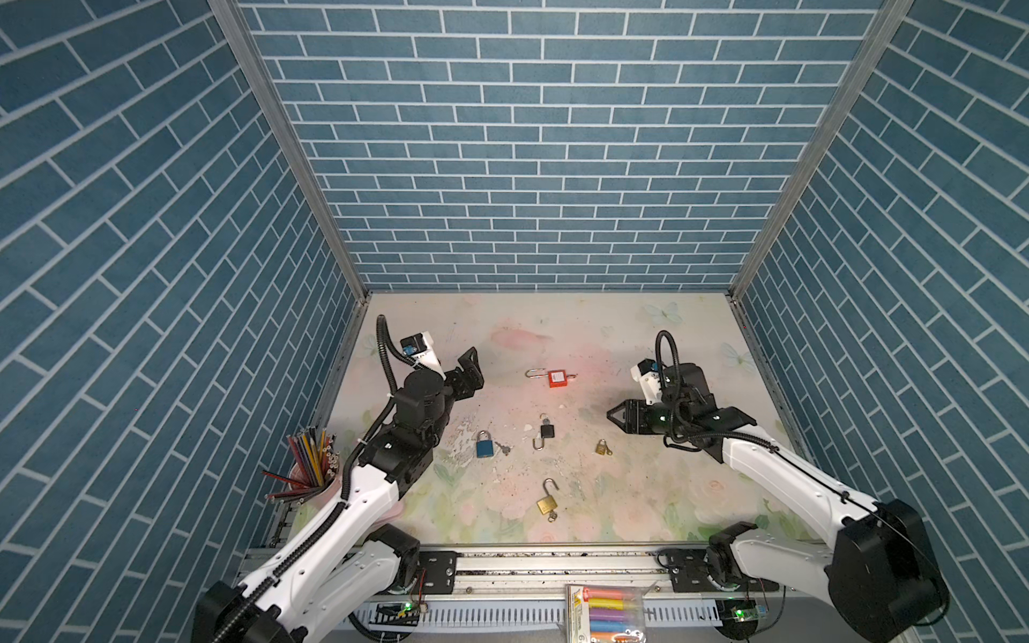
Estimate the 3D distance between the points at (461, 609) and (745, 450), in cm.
57.4
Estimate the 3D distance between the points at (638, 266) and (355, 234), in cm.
83.1
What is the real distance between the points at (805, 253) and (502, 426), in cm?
85.7
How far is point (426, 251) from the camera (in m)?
1.150
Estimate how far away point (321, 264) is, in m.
1.063
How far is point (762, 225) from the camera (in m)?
1.092
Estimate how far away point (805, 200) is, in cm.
97.5
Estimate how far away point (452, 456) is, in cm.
89.9
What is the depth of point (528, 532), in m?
0.803
